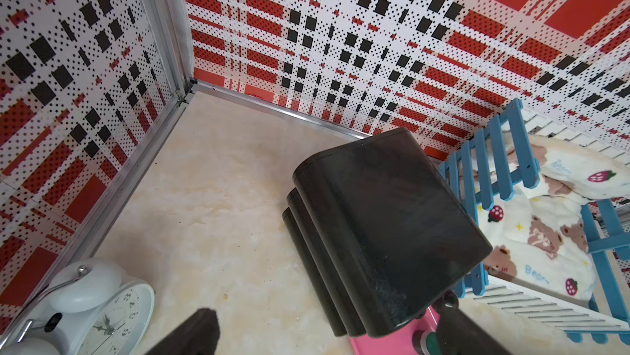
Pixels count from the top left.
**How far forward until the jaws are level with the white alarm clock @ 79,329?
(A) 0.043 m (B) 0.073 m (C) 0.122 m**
(B)

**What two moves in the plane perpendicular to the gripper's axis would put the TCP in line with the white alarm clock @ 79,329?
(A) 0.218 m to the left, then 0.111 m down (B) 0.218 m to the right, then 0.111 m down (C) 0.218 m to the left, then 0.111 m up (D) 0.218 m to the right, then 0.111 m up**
(A)

